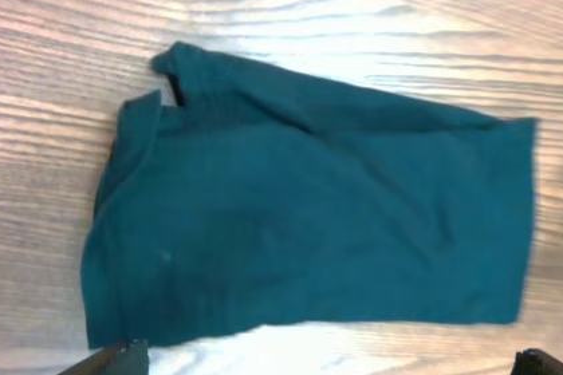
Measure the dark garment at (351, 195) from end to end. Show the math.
Real size ≈ 33.5 cm
Edge pixels: (98, 195), (532, 195)
Apparent size = 532 − 98 = 434 px
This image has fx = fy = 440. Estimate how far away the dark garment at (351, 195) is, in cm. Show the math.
Depth = focal length × real size ÷ apparent size = 440 × 33.5 ÷ 434 = 34.0 cm
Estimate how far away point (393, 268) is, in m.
0.350
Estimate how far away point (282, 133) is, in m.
0.307
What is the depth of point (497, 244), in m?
0.375
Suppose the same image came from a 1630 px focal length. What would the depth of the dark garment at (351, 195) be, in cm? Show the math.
Depth = focal length × real size ÷ apparent size = 1630 × 33.5 ÷ 434 = 125.8 cm
